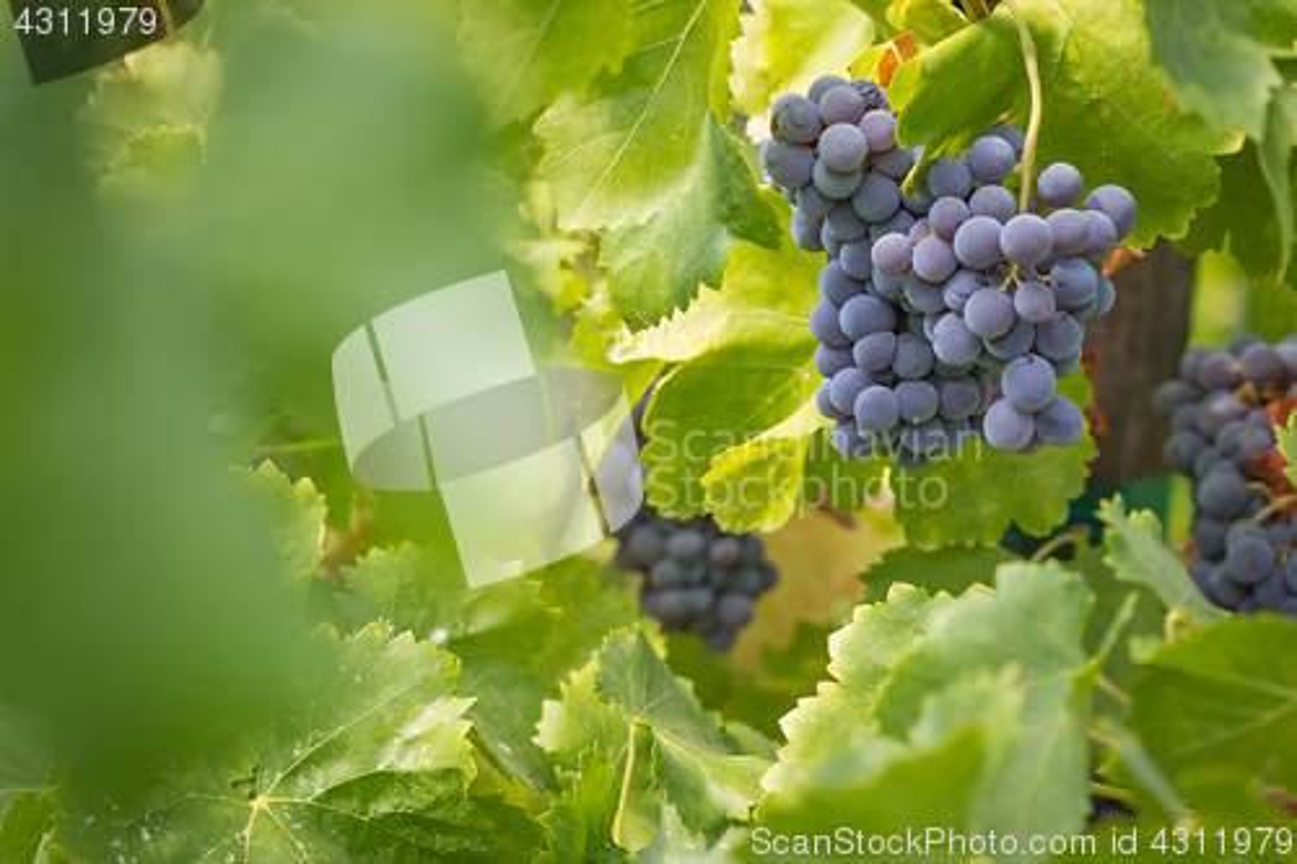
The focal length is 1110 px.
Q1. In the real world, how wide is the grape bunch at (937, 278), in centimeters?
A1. 11.9cm

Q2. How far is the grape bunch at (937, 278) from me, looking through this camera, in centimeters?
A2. 36.3cm

